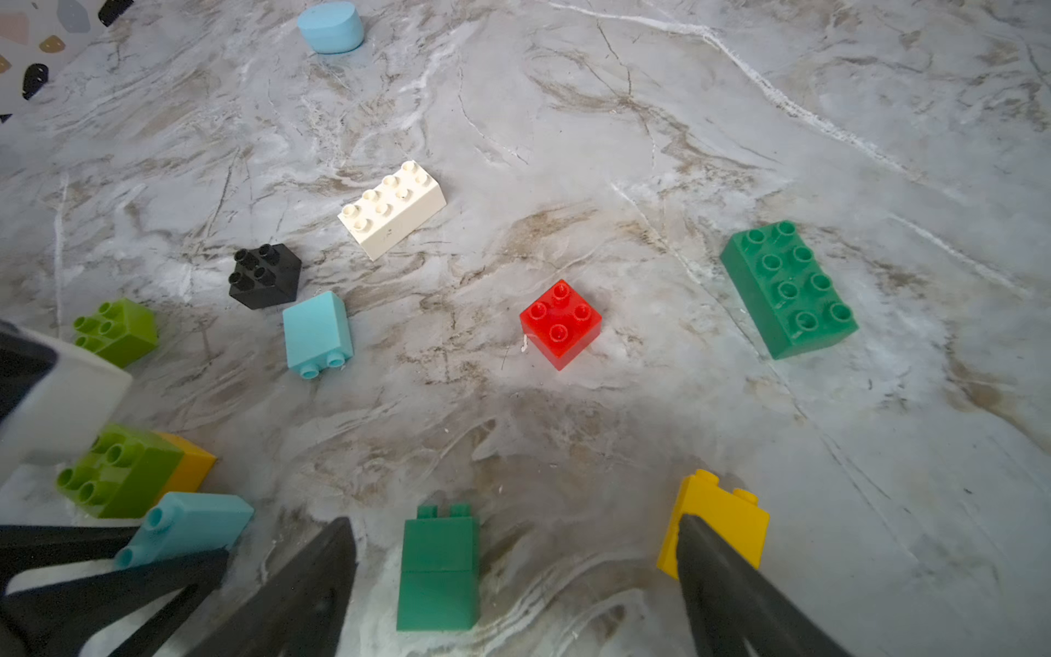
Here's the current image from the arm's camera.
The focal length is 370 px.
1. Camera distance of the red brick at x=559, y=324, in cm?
19.3
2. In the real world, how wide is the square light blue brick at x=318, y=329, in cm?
3.6
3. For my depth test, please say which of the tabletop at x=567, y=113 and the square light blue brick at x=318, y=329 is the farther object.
tabletop
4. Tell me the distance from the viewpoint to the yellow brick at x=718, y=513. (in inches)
6.0
